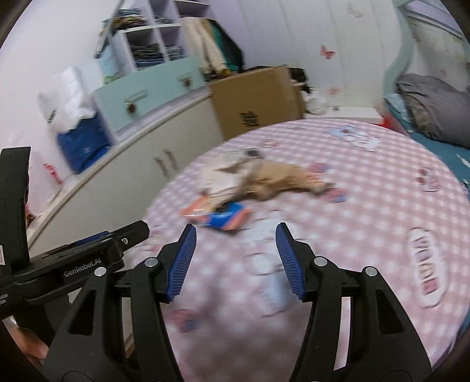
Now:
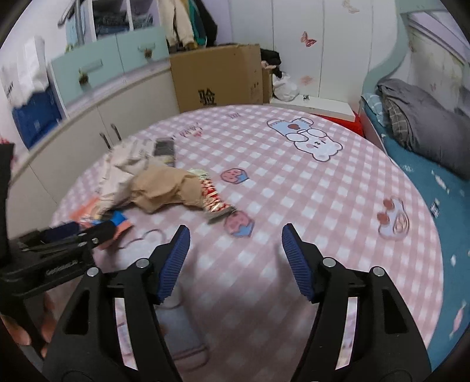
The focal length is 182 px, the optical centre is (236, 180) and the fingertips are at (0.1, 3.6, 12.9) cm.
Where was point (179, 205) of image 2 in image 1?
[287, 190]
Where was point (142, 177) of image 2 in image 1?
[265, 168]
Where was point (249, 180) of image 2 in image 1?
[330, 169]
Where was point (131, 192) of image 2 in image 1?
[251, 184]
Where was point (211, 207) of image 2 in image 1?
[316, 185]
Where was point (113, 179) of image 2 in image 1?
[219, 179]
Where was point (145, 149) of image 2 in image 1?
[240, 156]
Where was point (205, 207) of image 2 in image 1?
[309, 187]
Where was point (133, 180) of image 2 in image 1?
[254, 173]
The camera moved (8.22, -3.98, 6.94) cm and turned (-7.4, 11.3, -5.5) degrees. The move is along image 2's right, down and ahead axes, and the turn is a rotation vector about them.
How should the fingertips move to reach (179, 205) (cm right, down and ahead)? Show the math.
In image 1: (287, 190)
Lens distortion: small
Corrected for the turn = (287, 190) rotated by (7.4, -11.3, 5.5) degrees = (250, 169)
Disparity in x = 250 - 179 = 71 px
Pixels from centre = 250 - 236 = 14 px
Depth = (focal length * move right - pixels from centre * move ahead) / disparity = (182 * 8.22 - 14 * 6.94) / 71 = (1496.04 - 97.16) / 71 = 1398.88 / 71 = 19.7 cm
Right of the camera: about -6.4 cm
Down from the camera: about 2.8 cm
Offset = (right, down, depth) - fingertips = (-6.4, 2.8, 19.7) - (0.1, 3.6, 12.9) = (-6.5, -0.8, 6.8) cm
Would the fingertips close on that exact spot? no
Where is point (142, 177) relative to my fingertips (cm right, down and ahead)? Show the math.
In image 1: (265, 168)
Lens distortion: too large to triangulate
Estimated depth: about 16.7 cm
Right of the camera: about -9.6 cm
Down from the camera: about -0.3 cm
Offset = (right, down, depth) - fingertips = (-9.6, -0.3, 16.7) - (0.1, 3.6, 12.9) = (-9.7, -3.9, 3.8) cm
Would the fingertips close on that exact spot? no
